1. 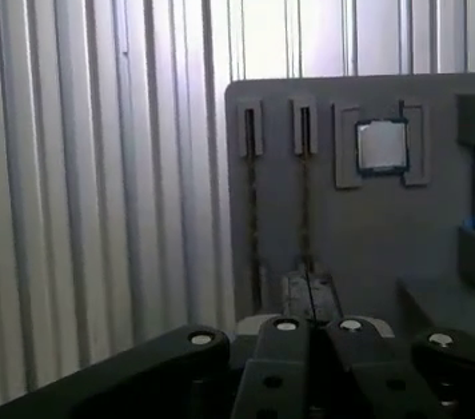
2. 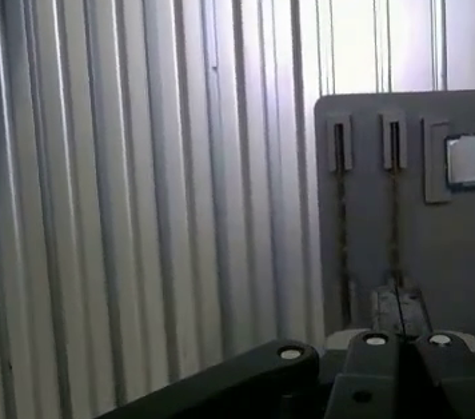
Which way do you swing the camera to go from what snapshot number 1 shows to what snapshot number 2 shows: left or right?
Left.
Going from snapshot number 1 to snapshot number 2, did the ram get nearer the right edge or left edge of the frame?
Right edge.
